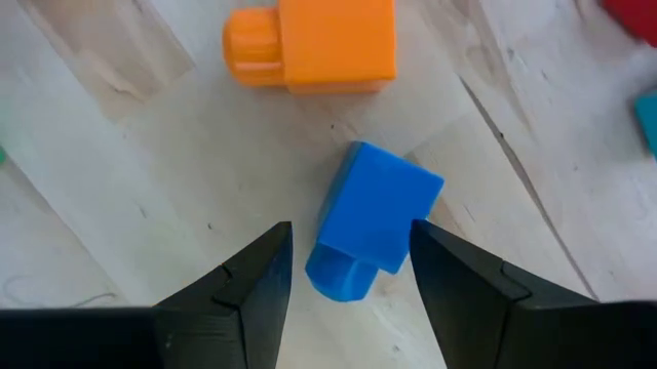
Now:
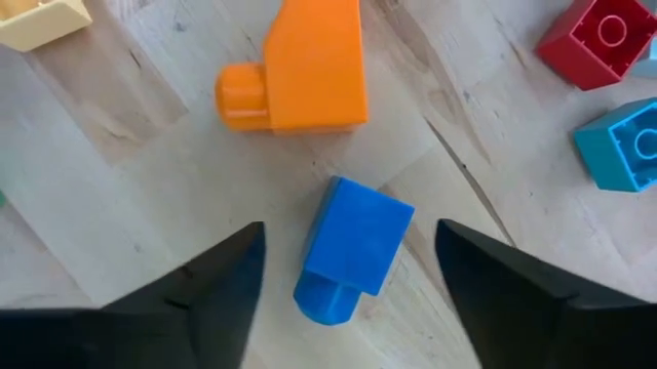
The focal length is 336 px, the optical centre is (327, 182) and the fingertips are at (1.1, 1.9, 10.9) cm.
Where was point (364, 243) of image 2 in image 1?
[384, 218]
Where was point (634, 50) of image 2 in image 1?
out of view
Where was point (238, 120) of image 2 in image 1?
[249, 73]
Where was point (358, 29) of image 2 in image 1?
out of view
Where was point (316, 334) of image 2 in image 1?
[329, 311]
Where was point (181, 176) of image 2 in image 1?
[187, 137]
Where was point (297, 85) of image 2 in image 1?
[315, 33]
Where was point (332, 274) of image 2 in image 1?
[348, 249]
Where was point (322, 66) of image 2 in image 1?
[346, 10]
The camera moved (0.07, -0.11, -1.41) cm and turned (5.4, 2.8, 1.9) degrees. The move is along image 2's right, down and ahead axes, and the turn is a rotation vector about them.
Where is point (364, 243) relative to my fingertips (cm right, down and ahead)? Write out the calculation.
Match in image 1: (384, 218)
Lens distortion: small
With the camera's turn undone = (384, 218) rotated by (-5.4, -2.8, -1.9) degrees = (370, 248)
Disparity in x = 370 − 364 = 6 px, too small to triangulate
Depth ≈ 12.8 cm
Right of the camera = (x − centre x) × depth / focal length = (364 − 327) × 12.8 / 336 = 1.4 cm
Down from the camera = (y − centre y) × depth / focal length = (243 − 182) × 12.8 / 336 = 2.3 cm
From the fingertips = (right, down, depth) − fingertips = (1.4, 2.3, 12.8) − (1.1, 1.9, 10.9) = (0.3, 0.4, 1.9) cm
Would the fingertips close on that exact spot? no
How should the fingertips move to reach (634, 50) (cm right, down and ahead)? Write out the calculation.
Match in image 1: out of view, so can't triangulate
Depth ≈ 14.2 cm
Right of the camera ≈ 13.2 cm
Down from the camera ≈ -5.6 cm
From the fingertips = (right, down, depth) − fingertips = (13.2, -5.6, 14.2) − (1.1, 1.9, 10.9) = (12.1, -7.5, 3.3) cm
Would the fingertips close on that exact spot? no
